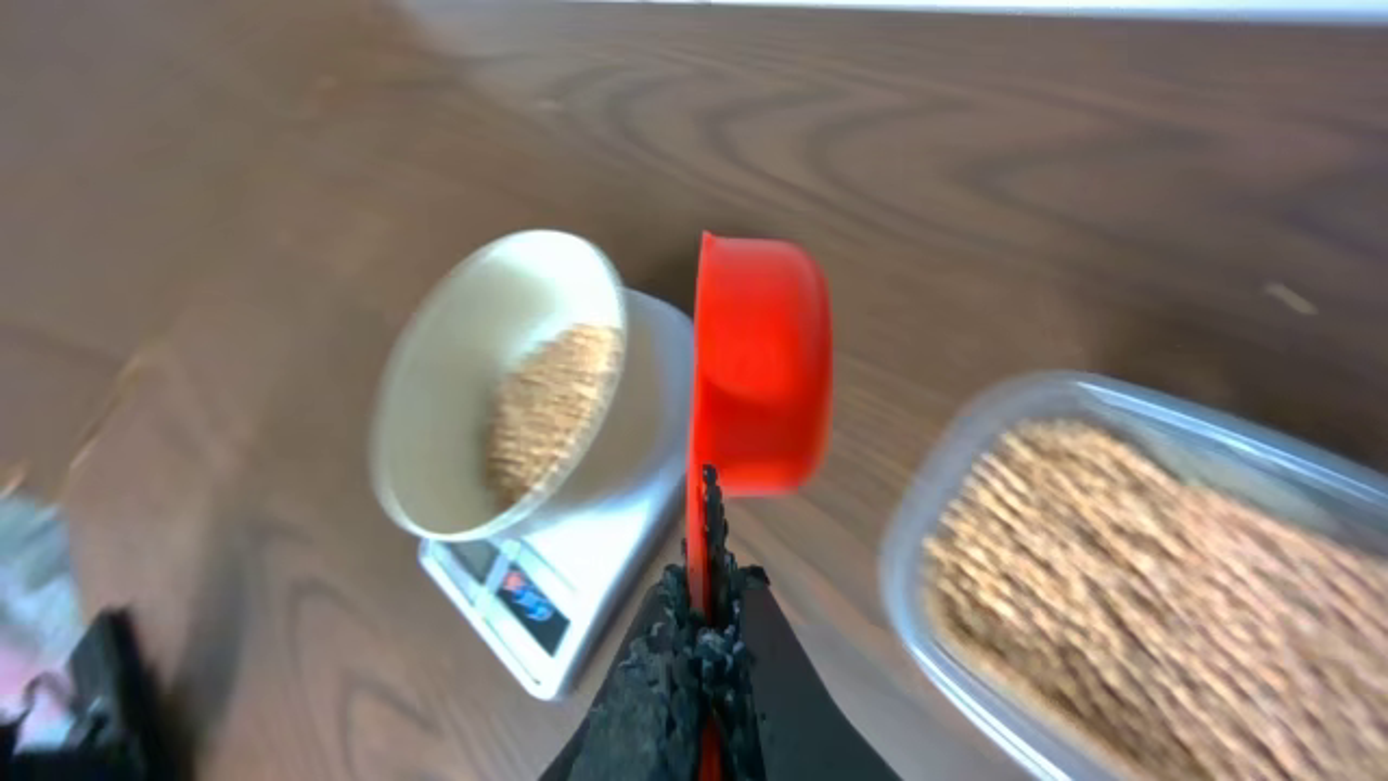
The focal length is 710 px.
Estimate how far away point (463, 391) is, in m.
0.43
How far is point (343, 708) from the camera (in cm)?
47.2
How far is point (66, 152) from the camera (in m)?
0.81
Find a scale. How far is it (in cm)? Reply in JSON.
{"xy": [536, 582], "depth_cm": 39.7}
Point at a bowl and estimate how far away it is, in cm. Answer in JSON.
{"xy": [532, 285], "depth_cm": 41.0}
